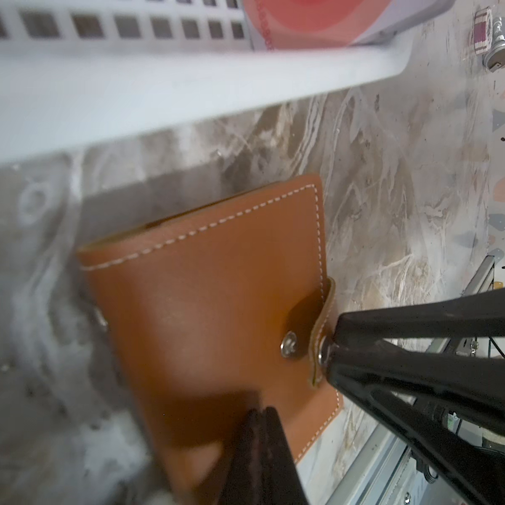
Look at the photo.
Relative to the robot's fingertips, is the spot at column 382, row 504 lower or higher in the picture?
lower

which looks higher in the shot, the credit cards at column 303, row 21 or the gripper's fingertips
the credit cards at column 303, row 21

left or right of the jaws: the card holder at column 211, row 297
left

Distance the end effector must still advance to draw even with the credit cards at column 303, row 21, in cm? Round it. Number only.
5

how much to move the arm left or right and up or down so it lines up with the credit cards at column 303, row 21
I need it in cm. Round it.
right by 1 / up by 11

